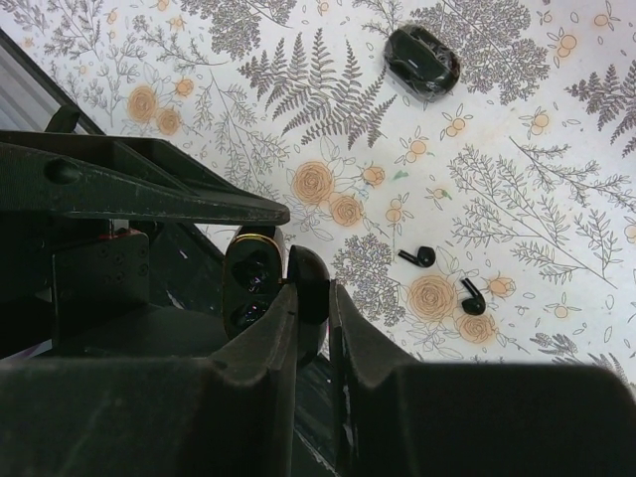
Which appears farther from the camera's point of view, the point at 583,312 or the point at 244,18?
the point at 244,18

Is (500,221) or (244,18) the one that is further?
(244,18)

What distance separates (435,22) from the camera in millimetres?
322

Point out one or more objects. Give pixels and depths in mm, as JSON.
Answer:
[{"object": "open lid", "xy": [308, 282], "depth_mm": 141}]

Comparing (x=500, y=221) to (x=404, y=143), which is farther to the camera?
(x=404, y=143)

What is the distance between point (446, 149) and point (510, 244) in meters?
0.093

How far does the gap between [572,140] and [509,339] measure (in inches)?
6.39

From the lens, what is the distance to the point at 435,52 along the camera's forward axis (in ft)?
0.985

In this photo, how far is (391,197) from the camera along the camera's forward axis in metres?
0.340

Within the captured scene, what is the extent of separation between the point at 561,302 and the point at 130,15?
0.506 metres

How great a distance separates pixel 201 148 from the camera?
1.307 ft

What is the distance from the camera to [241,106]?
0.382m

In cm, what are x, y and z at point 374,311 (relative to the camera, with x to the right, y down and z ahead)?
(5.0, 6.1, 34.9)

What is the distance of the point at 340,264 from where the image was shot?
356 millimetres

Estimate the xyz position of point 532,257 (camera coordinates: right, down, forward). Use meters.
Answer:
(0.169, 0.012, 0.307)

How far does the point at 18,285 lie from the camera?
144mm

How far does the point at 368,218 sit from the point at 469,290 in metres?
0.104

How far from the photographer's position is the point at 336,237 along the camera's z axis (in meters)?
0.357
